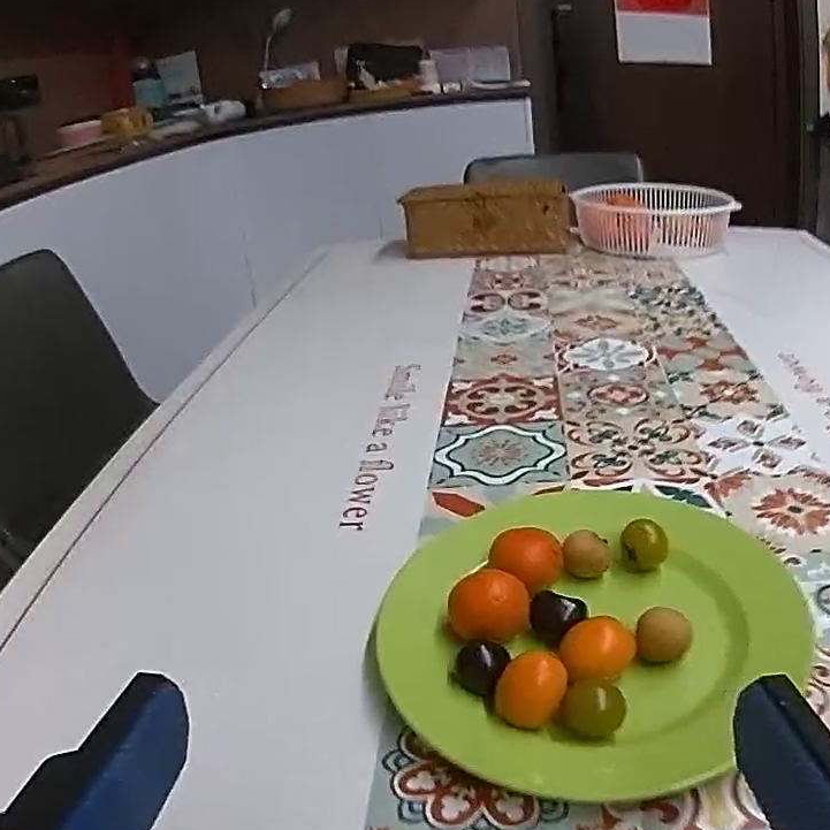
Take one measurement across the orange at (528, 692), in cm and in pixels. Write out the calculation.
Real size ≈ 3.4 cm
Edge pixels: (513, 724), (548, 653)
Apparent size = sqrt((548 - 513)^2 + (724 - 653)^2) = 79 px
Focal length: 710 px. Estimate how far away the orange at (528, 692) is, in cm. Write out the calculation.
Depth = focal length * real size / apparent size = 710 * 3.4 / 79 = 30.6 cm
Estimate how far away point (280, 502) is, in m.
0.497
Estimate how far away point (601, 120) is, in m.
2.158
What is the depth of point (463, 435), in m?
0.555
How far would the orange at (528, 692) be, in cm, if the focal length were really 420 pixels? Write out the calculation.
Depth = focal length * real size / apparent size = 420 * 3.4 / 79 = 18.1 cm
